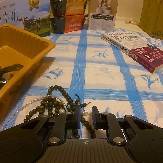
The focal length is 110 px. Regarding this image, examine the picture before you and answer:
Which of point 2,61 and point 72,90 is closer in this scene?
point 72,90

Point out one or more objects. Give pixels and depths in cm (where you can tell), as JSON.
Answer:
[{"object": "yellow tray", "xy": [13, 45], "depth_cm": 26.9}, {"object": "dark bead necklace", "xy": [57, 105]}]

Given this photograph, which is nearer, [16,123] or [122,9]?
[16,123]

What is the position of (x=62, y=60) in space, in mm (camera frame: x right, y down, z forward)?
(-50, -54, 282)

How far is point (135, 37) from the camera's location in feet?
1.369

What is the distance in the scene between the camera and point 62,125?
2.91 inches

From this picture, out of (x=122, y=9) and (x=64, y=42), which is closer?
(x=64, y=42)

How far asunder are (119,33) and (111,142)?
469 millimetres

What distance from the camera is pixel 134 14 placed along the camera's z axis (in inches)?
34.21

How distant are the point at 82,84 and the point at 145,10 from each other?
800mm

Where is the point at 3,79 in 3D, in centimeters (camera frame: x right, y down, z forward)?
(-17.0, -0.4, 19.4)

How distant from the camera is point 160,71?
0.270 metres

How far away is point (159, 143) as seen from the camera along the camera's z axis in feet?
0.142

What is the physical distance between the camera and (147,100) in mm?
192

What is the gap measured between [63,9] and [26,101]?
39.7 centimetres

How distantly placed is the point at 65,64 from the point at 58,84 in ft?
0.230

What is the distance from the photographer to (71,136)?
134mm

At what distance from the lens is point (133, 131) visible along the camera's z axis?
0.209 ft
